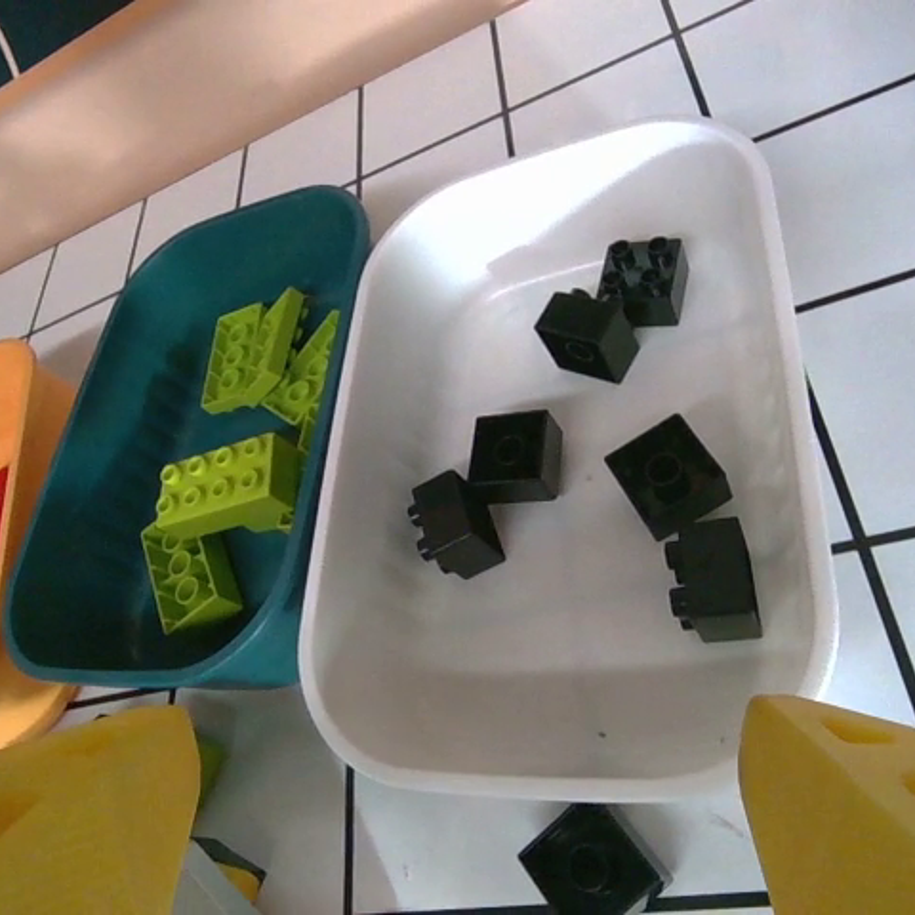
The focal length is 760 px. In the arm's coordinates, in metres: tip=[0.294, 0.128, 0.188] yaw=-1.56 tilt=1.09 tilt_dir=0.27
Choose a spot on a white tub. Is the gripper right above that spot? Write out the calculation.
White tub: at (572, 658)
Spot straight below the gripper: (723, 857)
Offset right in the picture ≈ -0.039 m
Offset up in the picture ≈ 0.066 m
Picture right, in the arm's axes = (cos(yaw), sin(yaw)) = (cos(-1.56), sin(-1.56)) = (0.011, -1.000)
Picture up, in the arm's axes = (-sin(yaw), cos(yaw)) = (1.000, 0.011)
Move = offset right × picture right + offset up × picture up = -0.039 × (0.011, -1.000) + 0.066 × (1.000, 0.011) = (0.066, 0.040) m
Target = tip + move = (0.294, 0.128) + (0.066, 0.040) = (0.360, 0.168) m
Length of the move = √(0.066² + 0.040²) = 0.077 m
Lined up (within 0.02 m)? 0.077 ≥ 0.02, so no
